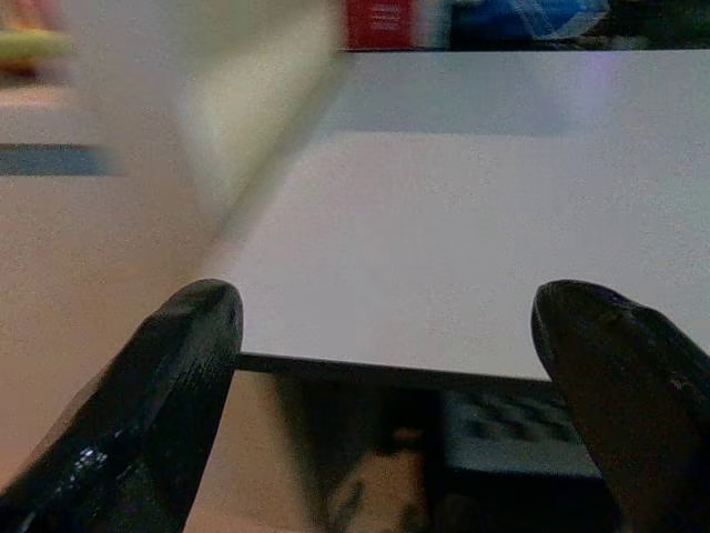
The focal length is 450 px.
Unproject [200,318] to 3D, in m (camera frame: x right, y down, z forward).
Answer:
(-0.027, 0.010, 0.079)

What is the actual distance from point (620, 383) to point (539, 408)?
0.72 metres

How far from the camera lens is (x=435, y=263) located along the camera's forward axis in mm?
301

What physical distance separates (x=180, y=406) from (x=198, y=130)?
32.1 centimetres

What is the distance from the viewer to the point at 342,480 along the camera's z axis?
0.87m

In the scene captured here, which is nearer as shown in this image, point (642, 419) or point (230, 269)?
point (642, 419)

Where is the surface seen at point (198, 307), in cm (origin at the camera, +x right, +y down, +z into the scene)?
(-2.8, 0.8, 8.2)

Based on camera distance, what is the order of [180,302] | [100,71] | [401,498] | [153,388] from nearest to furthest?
1. [153,388]
2. [180,302]
3. [100,71]
4. [401,498]

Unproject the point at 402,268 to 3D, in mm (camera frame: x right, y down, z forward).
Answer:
(33, 4, 302)

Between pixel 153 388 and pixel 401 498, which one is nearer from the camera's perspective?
pixel 153 388

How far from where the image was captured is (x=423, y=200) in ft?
1.20

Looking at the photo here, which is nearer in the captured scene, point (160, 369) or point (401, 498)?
point (160, 369)

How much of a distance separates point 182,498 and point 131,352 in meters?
0.02

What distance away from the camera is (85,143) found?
1.157 ft

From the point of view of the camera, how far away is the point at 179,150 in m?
0.34

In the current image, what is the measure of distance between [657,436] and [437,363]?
0.580ft

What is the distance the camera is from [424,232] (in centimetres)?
33.0

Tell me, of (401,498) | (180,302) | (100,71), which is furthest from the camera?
(401,498)

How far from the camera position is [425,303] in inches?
10.80

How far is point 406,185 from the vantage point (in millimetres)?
385

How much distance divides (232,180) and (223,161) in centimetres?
2.0

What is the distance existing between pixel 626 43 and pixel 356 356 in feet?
3.29

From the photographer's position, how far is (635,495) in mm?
72
